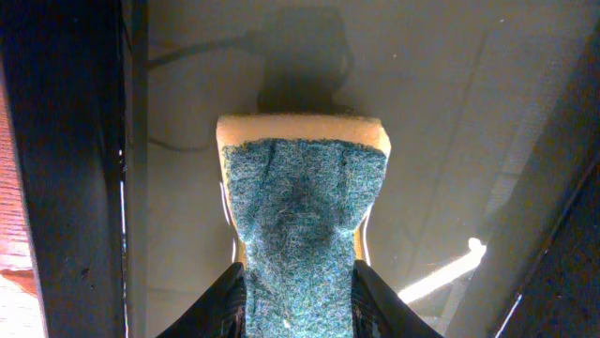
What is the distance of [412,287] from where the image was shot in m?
0.137

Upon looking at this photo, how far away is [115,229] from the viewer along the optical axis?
0.117 meters

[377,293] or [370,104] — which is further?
[370,104]

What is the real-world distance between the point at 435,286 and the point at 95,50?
15.8cm

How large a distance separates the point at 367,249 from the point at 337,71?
0.074 m

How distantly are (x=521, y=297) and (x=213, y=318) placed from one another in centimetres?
14.0

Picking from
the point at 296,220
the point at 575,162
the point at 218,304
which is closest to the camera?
the point at 218,304

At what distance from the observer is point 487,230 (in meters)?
0.126

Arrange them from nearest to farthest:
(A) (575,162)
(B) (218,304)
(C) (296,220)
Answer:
(B) (218,304) → (C) (296,220) → (A) (575,162)

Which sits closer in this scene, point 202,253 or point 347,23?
point 347,23

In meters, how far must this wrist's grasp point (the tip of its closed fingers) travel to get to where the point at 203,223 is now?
0.049

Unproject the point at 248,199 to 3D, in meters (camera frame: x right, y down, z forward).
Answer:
(-0.016, 0.009, 0.093)

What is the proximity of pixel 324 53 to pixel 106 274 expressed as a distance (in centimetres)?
11.7

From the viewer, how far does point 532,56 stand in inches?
4.01

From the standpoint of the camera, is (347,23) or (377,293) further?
(347,23)

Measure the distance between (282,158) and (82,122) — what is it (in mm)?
61

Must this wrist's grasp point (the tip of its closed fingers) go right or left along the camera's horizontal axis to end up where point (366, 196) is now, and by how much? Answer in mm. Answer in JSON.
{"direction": "right", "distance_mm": 21}

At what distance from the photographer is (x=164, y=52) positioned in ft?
0.329

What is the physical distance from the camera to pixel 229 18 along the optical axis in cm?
9.7

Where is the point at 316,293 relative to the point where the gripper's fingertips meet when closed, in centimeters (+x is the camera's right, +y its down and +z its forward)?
(0.6, 0.8, 0.7)

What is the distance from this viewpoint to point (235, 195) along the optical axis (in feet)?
0.304

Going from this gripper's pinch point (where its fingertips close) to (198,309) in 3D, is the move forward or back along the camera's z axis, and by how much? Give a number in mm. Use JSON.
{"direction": "back", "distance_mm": 30}

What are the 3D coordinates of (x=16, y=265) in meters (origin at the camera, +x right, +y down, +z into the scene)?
(-0.129, 0.044, 0.137)

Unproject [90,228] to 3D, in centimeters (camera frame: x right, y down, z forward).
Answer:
(-7.2, 2.0, 10.4)

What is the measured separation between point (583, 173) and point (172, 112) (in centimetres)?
15.5

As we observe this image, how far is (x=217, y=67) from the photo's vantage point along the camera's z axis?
0.335 feet

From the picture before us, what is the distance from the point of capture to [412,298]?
139mm
